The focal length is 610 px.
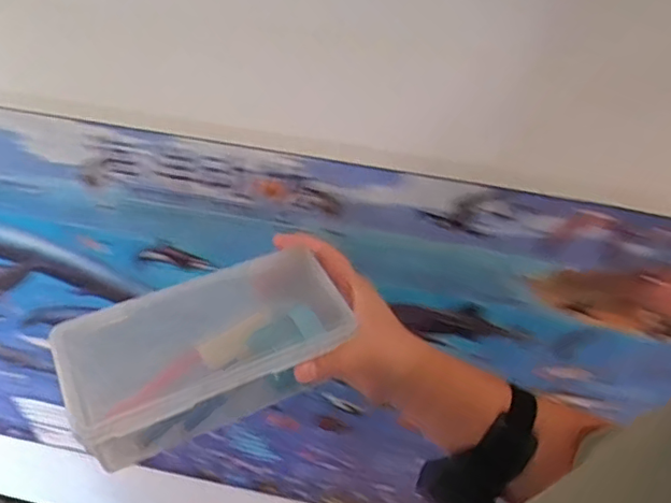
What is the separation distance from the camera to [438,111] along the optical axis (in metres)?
0.468

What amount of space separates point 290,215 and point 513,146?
22.4 cm

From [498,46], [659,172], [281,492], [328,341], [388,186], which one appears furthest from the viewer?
[281,492]

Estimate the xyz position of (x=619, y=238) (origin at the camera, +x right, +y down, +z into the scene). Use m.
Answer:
(0.250, -0.012, 0.536)

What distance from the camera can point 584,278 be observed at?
1.882 feet

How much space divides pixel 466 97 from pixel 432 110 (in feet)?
0.156

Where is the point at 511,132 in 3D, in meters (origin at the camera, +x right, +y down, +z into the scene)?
(0.129, -0.087, 0.447)

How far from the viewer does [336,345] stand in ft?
1.358

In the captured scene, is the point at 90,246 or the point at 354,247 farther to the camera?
the point at 90,246

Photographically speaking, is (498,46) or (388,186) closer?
(498,46)

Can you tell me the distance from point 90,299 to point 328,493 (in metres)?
0.507

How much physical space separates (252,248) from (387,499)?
0.539 m

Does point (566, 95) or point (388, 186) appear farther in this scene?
point (388, 186)

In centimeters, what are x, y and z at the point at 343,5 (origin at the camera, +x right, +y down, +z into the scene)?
(0.6, -17.0, 42.3)

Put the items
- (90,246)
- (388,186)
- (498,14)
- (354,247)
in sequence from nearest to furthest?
(498,14)
(388,186)
(354,247)
(90,246)

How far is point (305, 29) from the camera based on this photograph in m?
0.470

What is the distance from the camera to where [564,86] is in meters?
0.361

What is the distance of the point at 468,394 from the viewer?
0.462 metres

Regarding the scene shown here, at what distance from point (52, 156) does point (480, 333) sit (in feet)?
1.557

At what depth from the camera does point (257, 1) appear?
47.4 cm

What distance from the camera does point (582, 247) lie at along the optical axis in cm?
54.9

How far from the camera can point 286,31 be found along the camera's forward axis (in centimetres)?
48.4

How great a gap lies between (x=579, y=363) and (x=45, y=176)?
59.2 cm
